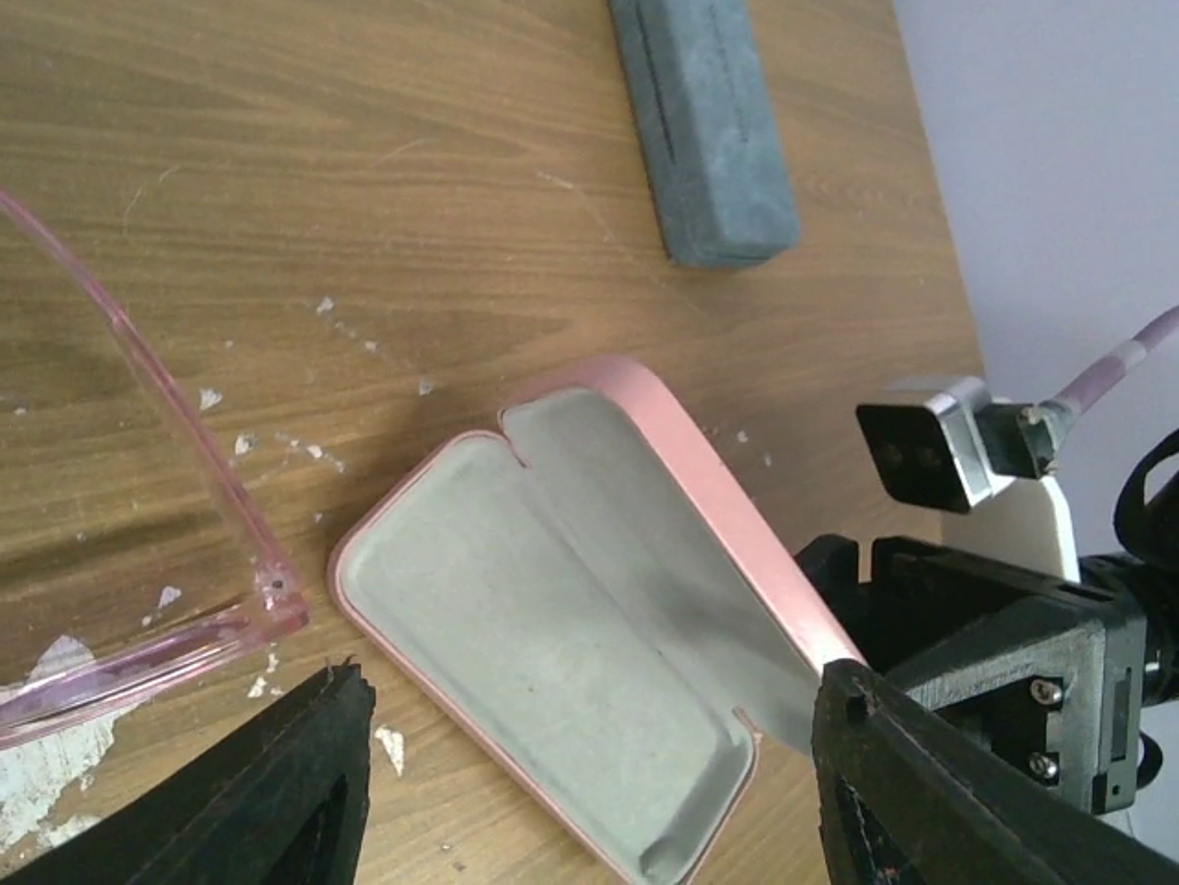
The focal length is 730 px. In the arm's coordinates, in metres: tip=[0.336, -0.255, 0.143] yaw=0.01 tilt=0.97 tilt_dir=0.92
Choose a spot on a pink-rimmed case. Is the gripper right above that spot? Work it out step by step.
Pink-rimmed case: pixel (571, 576)
Spot straight below the gripper: (261, 679)
Error right in the image ~ 0.098 m
Error up in the image ~ 0.032 m
Image right, in the arm's axes = (cos(yaw), sin(yaw)) = (cos(0.01), sin(0.01)) = (1.000, 0.010)
Image up, in the arm's axes = (-sin(yaw), cos(yaw)) = (-0.010, 1.000)
Move = error right * image right + error up * image up = 0.098 * (1.000, 0.010) + 0.032 * (-0.010, 1.000) = (0.098, 0.033) m
Goal = tip + move = (0.336, -0.255) + (0.098, 0.033) = (0.434, -0.222) m
Length of the move = sqrt(0.098**2 + 0.033**2) = 0.103 m
Lined up (within 0.02 m)? 0.103 >= 0.02, so no
